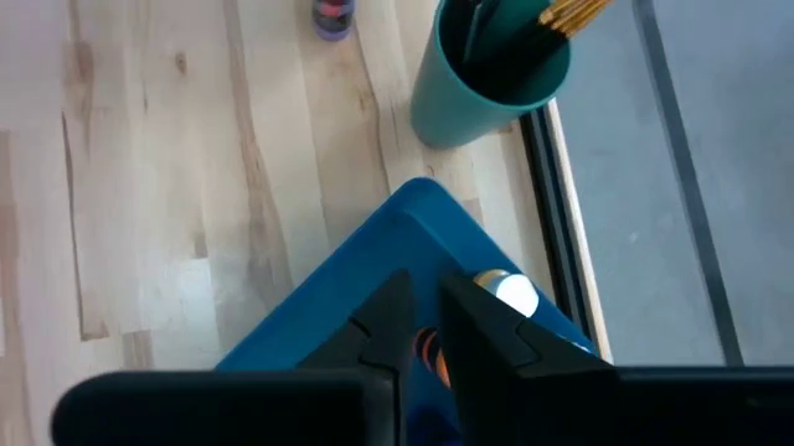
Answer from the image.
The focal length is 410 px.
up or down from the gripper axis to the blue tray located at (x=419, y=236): Down.
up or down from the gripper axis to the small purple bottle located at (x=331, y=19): Up.
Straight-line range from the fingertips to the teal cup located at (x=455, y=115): 17.3 cm.
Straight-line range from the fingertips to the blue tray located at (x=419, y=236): 22.1 cm.
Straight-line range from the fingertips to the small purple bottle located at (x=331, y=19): 27.3 cm.
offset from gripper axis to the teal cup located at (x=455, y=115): 2.8 cm to the right, 2.9 cm up.
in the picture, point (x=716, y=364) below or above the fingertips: Below.
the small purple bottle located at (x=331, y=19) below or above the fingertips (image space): Above.
